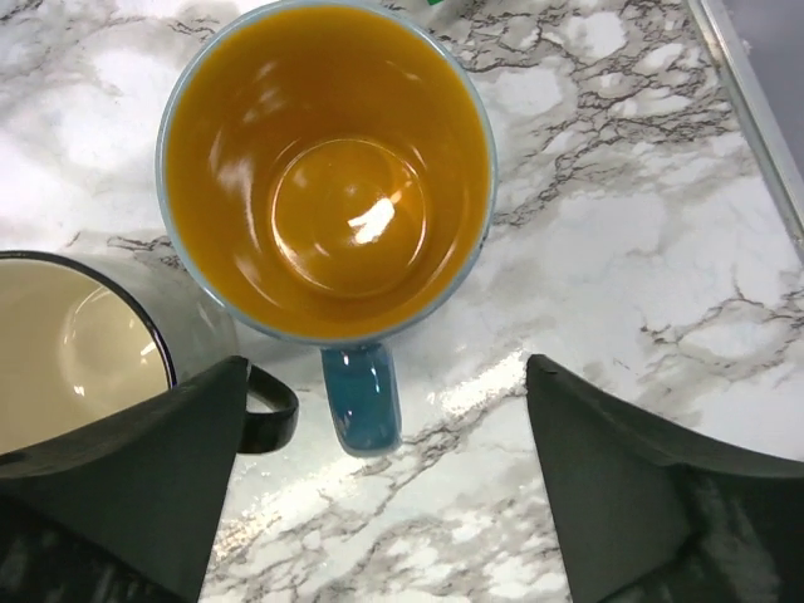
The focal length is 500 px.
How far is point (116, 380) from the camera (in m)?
0.227
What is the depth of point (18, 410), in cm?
18.9
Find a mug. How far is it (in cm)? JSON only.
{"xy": [292, 97], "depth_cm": 14.0}
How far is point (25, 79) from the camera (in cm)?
22.2
